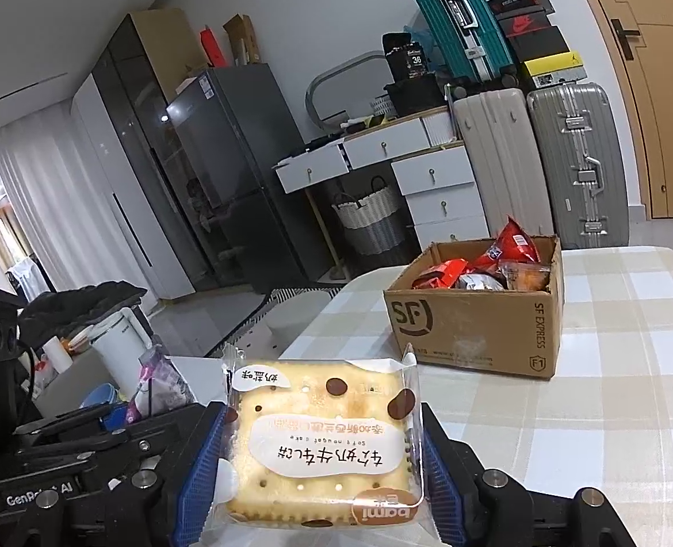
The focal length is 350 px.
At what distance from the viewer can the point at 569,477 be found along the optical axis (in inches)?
9.03

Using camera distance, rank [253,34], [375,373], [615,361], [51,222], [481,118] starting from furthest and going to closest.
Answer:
[51,222]
[253,34]
[481,118]
[615,361]
[375,373]

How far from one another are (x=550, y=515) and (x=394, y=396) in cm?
6.1

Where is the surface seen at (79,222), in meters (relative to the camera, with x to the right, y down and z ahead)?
(-2.676, -0.645, 2.992)

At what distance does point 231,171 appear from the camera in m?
2.20

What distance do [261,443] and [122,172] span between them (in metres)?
3.60

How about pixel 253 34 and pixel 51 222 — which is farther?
pixel 51 222

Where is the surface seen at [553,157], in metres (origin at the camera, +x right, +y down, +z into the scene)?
(0.922, -0.528, 1.254)

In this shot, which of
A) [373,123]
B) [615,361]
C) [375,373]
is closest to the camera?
[375,373]

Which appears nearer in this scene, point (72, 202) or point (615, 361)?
point (615, 361)

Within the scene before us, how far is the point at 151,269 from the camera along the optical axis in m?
3.40

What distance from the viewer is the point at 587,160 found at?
1165 millimetres

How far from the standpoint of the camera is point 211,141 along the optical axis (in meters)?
2.14

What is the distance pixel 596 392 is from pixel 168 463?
16.12 inches

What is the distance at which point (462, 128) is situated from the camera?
1.42 metres

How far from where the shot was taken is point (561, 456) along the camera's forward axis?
0.833ft

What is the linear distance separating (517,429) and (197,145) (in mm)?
2465

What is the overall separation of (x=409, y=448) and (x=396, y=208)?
6.264 feet

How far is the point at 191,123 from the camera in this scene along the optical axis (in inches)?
84.01

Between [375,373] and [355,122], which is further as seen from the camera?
[355,122]

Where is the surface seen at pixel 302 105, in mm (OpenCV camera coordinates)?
(-218, -1182, 2269)

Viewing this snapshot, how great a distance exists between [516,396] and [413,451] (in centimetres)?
32.6

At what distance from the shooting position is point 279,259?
2.38 metres
